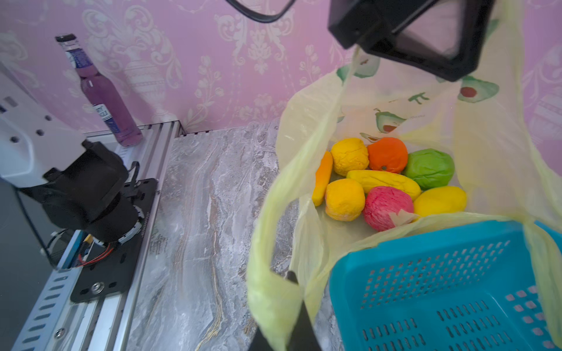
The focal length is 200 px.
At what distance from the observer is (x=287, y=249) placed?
0.31 meters

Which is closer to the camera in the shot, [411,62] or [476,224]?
[411,62]

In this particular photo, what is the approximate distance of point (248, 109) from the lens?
58.4 centimetres

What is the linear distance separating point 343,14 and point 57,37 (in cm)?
51.2

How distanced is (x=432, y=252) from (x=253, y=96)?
0.51 meters

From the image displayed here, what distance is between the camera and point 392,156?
1.067 feet

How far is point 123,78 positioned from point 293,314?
603 millimetres

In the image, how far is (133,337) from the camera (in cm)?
24.1

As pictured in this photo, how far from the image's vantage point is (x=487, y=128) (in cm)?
18.8

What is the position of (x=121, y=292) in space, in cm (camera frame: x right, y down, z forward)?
(-22.2, 15.7, 27.1)

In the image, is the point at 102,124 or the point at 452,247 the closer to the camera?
the point at 452,247

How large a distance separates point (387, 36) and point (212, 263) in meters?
0.32

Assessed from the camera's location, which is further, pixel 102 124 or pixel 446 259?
pixel 102 124

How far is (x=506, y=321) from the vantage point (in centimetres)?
23.8

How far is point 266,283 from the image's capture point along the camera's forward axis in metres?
0.08

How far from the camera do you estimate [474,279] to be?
251 millimetres

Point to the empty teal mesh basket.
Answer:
[426, 230]

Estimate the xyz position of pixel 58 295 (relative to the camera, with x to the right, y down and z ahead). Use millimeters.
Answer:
(-309, 161, 272)

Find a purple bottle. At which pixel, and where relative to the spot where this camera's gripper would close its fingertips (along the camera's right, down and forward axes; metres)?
(103, 91), offset (-0.363, -0.202, 0.304)
